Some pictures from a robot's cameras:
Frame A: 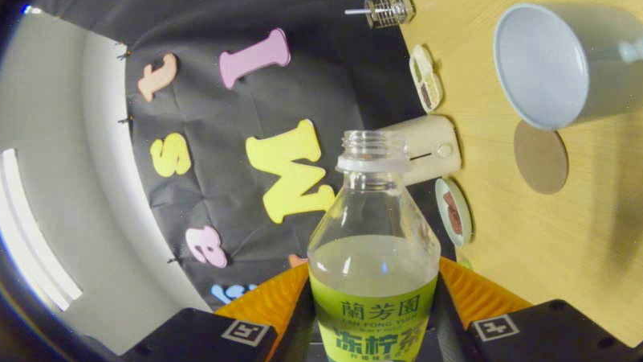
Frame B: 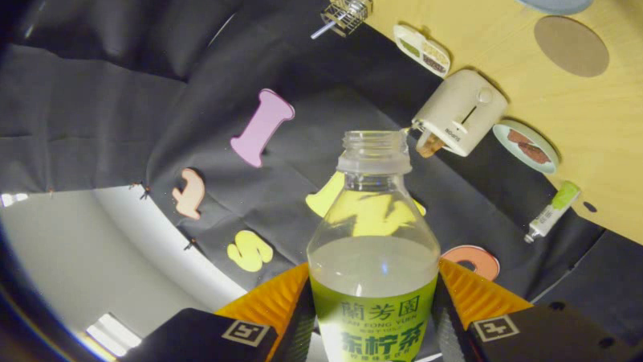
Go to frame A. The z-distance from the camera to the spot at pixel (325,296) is 0.110m.
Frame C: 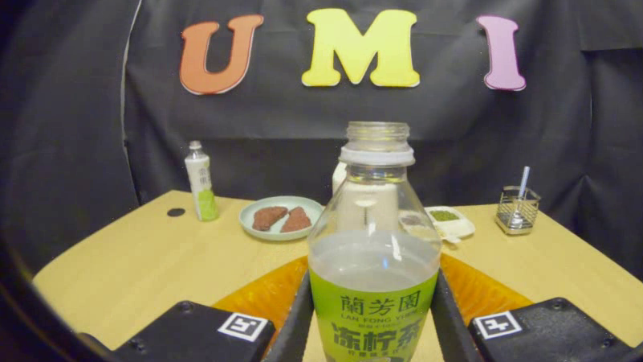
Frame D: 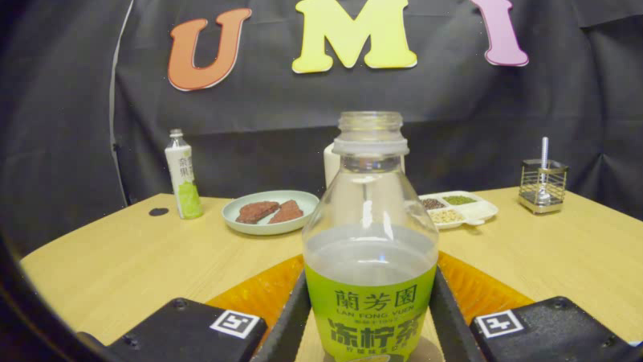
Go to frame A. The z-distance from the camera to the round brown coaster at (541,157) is 0.232m.
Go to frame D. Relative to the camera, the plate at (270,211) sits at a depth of 0.532m.
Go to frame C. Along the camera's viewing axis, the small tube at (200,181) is 0.573m out.
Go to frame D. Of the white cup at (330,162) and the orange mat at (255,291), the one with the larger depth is the white cup.
